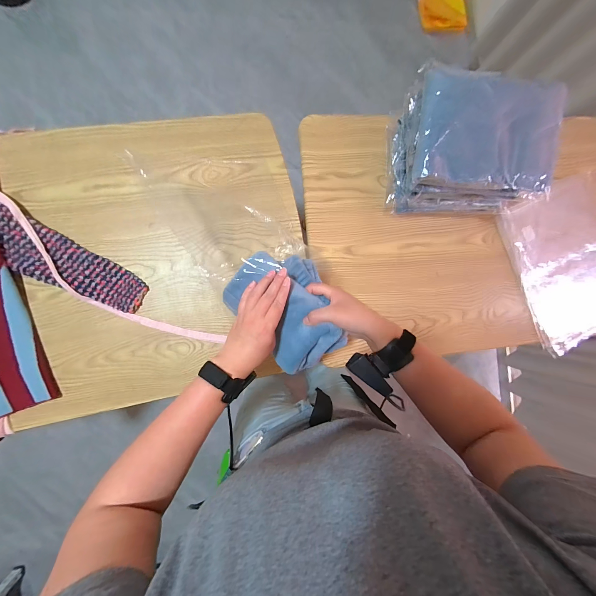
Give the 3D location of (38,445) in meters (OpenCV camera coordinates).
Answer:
(-1.187, 0.674, 1.160)

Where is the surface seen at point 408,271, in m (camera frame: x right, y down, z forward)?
(0.271, -0.064, 0.621)

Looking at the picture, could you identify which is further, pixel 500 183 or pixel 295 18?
pixel 295 18

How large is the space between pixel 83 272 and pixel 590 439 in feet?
6.306

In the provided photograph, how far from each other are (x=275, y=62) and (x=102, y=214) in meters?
1.377

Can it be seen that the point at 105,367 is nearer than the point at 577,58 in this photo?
Yes

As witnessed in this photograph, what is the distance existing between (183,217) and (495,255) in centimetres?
75.4

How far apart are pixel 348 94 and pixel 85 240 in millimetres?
1434

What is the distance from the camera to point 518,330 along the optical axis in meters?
0.650

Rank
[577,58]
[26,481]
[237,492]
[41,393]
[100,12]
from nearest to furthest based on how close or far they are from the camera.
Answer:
[237,492], [41,393], [577,58], [26,481], [100,12]

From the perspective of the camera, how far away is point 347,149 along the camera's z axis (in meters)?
0.584

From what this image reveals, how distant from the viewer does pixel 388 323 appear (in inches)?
14.48

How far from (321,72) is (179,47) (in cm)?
74.6

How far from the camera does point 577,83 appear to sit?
3.085 ft

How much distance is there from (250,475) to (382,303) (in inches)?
18.70

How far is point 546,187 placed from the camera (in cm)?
47.4

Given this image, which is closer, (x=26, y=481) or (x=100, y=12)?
(x=26, y=481)

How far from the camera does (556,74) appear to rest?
1.000 m

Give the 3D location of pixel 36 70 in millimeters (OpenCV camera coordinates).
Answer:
(-1261, -1096, 1223)

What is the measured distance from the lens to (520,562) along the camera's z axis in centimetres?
14.4

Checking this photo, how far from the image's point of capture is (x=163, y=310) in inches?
21.59

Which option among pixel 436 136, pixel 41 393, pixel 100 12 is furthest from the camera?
pixel 100 12

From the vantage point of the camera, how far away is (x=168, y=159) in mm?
551
